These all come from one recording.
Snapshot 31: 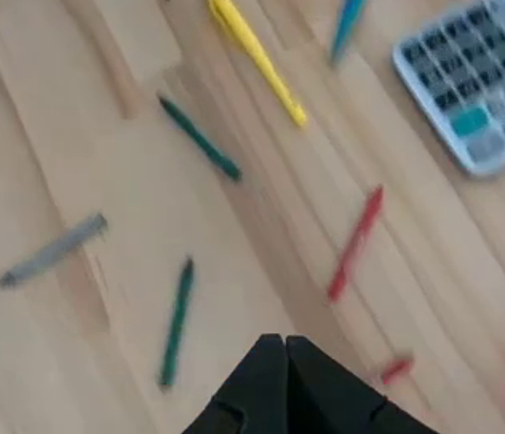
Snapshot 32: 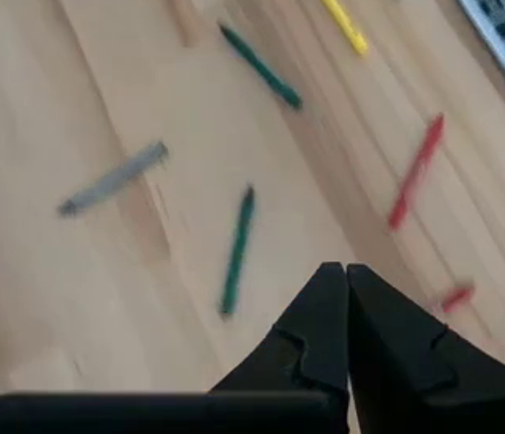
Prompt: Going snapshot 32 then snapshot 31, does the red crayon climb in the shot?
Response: no

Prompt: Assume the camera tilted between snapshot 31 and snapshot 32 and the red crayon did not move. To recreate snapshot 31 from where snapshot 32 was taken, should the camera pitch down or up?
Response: up

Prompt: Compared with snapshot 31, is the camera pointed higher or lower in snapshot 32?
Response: lower

